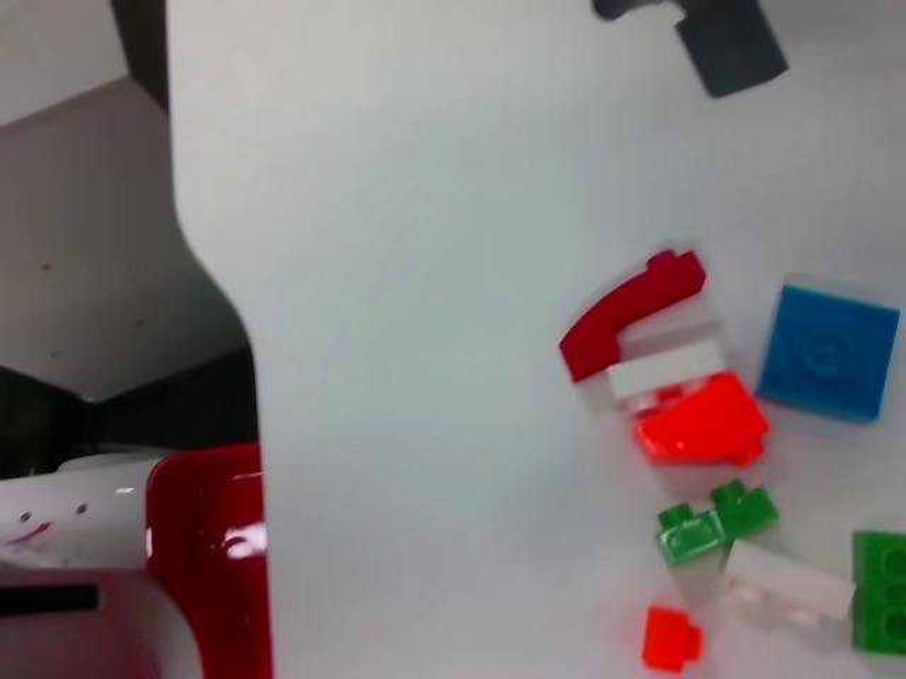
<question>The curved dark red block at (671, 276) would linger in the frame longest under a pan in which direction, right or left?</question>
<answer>right</answer>
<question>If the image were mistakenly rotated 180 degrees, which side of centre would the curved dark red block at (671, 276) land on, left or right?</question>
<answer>left</answer>
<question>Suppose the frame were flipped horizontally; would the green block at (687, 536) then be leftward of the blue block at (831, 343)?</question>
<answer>no</answer>
